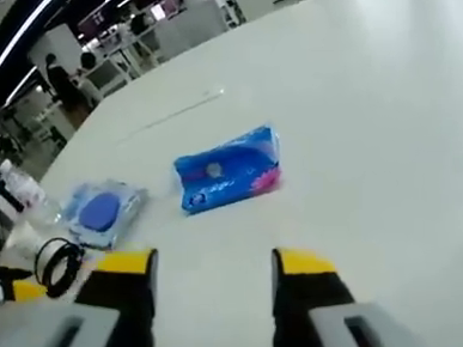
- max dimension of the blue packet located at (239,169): 0.127 m
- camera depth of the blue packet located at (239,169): 0.301 m
